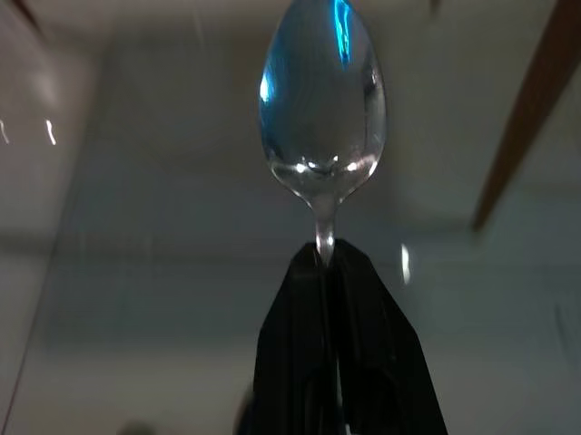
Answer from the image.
Need depth of the spot at x=106, y=256 from the camera.
0.824 meters
Can you measure the spot at x=340, y=105 to the spot at x=106, y=256?
0.837 meters
Is the separation between the spot at x=415, y=203 and the camera under 1 meter?
Yes
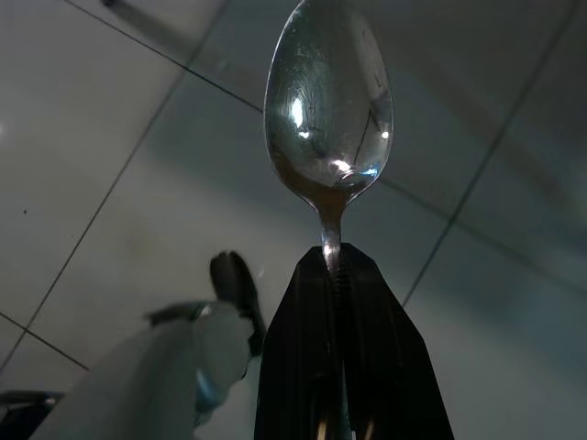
Need depth of the spoon @ x=327, y=100 from the camera.
0.115 meters
Can you measure the spoon @ x=327, y=100 to the spot at x=448, y=238?
0.621 meters
Is the separation between the spot at x=418, y=361 and the camera under 0.05 meters?
No
